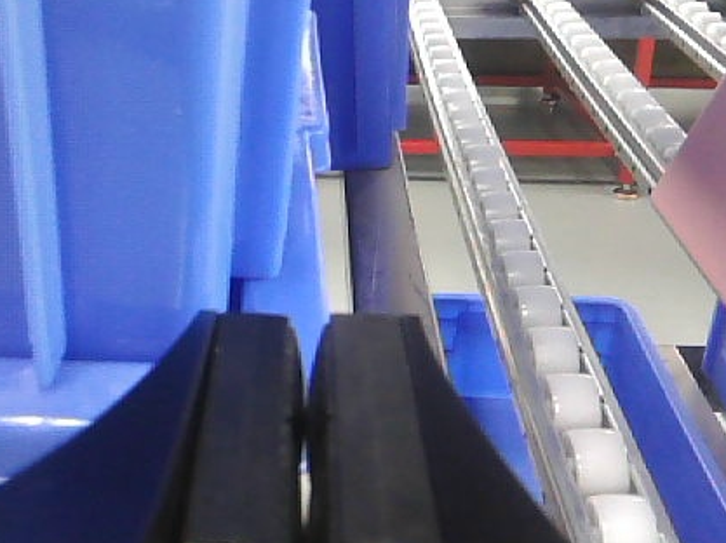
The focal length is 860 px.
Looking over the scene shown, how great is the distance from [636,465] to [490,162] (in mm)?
292

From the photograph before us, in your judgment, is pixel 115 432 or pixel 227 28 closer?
pixel 115 432

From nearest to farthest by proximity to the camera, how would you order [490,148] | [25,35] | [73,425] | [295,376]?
[295,376] → [25,35] → [73,425] → [490,148]

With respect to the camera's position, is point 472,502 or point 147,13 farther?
point 147,13

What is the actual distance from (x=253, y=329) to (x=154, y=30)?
0.230 ft

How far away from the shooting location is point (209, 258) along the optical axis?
188 mm

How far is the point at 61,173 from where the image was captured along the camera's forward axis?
0.538 feet

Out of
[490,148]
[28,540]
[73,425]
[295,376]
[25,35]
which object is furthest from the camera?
[490,148]

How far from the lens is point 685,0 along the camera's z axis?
1029 millimetres

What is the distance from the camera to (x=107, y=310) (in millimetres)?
192

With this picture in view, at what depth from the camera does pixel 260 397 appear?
0.100 meters

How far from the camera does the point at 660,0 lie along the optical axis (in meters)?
1.061

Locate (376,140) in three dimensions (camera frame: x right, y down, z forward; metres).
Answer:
(0.010, -0.090, 0.583)

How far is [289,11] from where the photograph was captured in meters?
0.186

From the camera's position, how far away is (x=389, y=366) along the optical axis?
0.342ft

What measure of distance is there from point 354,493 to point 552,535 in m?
0.018

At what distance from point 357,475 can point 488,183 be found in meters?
0.525

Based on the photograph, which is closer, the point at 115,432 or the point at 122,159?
the point at 115,432

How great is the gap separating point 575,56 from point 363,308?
1.655 ft

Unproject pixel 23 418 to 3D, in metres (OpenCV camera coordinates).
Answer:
(-0.071, 0.031, 0.179)

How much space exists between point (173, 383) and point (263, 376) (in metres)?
0.011

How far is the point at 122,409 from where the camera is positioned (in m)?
0.091

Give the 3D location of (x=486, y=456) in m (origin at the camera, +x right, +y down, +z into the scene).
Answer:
(0.012, 0.018, 0.089)
